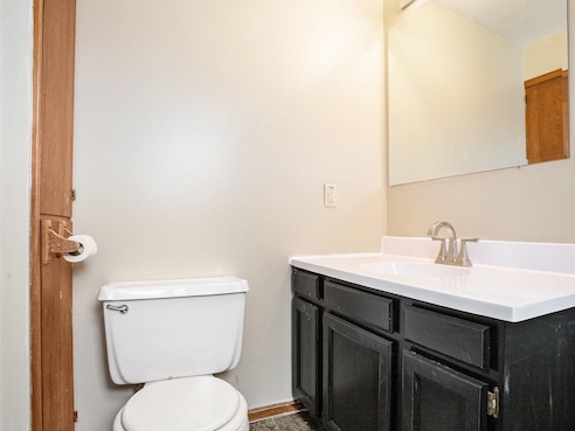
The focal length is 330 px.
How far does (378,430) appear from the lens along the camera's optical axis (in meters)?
1.03

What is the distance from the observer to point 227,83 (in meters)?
1.61

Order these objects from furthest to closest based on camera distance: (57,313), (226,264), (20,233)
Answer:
1. (226,264)
2. (57,313)
3. (20,233)

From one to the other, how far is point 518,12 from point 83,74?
1707 mm

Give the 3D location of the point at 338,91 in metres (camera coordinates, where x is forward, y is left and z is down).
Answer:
(1.80, -0.28, -0.67)

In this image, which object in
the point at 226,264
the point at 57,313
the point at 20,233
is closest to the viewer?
the point at 20,233

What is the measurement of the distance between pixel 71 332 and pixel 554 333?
1.64 metres

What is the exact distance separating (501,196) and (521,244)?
8.1 inches

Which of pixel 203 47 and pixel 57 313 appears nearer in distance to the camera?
pixel 57 313

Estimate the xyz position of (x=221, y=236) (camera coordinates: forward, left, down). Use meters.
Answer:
(1.58, 0.30, 0.10)

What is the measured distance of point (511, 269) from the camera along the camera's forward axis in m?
1.17

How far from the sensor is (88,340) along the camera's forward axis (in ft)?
4.65

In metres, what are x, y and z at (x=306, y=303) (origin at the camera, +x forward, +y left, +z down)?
(1.53, -0.09, 0.41)

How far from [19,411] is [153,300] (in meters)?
0.46

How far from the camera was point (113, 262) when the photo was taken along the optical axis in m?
1.44

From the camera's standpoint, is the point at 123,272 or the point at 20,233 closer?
the point at 20,233

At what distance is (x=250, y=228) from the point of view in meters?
1.63

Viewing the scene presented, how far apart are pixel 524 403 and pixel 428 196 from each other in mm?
1055

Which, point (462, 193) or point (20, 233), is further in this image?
point (462, 193)

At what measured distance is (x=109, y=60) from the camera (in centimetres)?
146

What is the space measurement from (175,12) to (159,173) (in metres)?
0.72

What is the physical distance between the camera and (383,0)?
75.6 inches

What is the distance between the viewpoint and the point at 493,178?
4.22 feet
